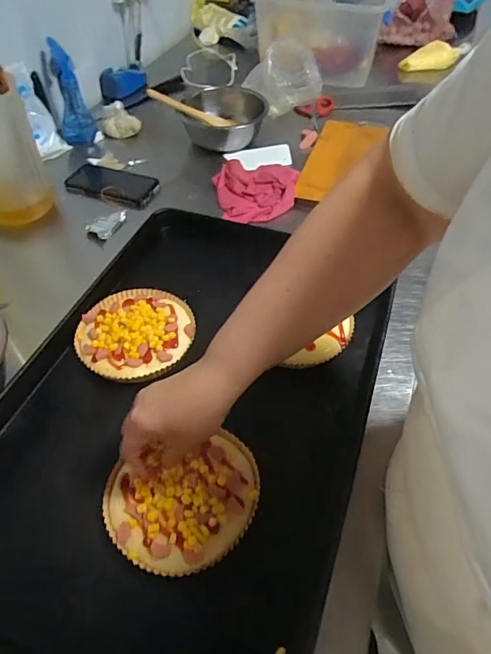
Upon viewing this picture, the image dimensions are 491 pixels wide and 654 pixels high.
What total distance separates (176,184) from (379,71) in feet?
2.560

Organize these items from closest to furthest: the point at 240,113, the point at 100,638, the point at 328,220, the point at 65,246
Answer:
the point at 328,220 → the point at 100,638 → the point at 65,246 → the point at 240,113

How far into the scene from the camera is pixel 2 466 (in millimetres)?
499

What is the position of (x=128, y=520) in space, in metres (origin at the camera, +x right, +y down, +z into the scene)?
(-0.110, 0.183, 0.435)

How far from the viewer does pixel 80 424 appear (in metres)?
0.538

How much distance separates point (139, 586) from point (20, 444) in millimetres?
204

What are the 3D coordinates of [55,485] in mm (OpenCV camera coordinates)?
(-204, 170, 496)

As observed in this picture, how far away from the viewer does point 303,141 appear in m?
0.926

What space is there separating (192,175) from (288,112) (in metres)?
0.279

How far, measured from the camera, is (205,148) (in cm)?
90.7

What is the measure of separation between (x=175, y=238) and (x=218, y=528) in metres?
0.428

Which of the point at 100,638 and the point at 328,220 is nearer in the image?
the point at 328,220

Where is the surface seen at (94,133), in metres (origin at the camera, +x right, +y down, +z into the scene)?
(-0.310, -0.395, 0.944)

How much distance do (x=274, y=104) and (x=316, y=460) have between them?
76.5 cm

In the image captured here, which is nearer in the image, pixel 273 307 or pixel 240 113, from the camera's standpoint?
pixel 273 307

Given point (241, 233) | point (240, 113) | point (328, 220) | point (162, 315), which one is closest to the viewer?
point (328, 220)

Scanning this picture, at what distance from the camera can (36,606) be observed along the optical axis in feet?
1.360

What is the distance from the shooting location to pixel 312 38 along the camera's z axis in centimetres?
114.0

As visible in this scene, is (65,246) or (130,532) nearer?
(130,532)

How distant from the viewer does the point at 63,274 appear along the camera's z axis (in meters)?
0.828

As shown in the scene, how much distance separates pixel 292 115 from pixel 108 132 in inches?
15.48

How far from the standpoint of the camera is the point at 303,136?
3.024 ft

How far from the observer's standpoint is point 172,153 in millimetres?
1098
